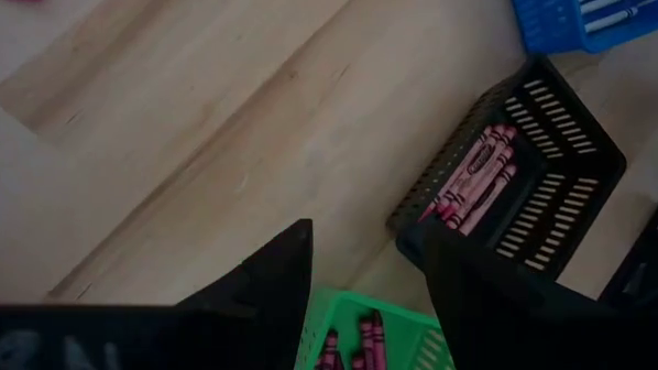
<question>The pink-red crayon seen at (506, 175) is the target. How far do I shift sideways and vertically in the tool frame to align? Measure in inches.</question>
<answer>right by 4.7 inches, down by 1.5 inches</answer>
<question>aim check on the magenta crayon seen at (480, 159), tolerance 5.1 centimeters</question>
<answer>no</answer>
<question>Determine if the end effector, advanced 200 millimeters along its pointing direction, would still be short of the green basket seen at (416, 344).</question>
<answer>no</answer>
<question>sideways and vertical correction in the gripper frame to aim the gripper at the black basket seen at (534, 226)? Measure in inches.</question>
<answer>right by 5.4 inches, down by 2.8 inches</answer>
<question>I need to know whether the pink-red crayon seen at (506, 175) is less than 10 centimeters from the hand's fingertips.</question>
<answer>no</answer>
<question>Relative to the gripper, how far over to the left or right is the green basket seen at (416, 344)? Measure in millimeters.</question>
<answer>right by 48 millimeters</answer>
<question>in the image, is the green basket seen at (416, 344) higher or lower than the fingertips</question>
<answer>lower</answer>
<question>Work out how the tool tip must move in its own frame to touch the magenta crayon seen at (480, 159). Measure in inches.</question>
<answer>right by 3.8 inches, down by 1.0 inches, forward by 6.2 inches</answer>
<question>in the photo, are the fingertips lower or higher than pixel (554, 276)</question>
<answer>higher</answer>
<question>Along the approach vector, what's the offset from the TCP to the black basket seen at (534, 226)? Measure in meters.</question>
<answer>0.140 meters</answer>
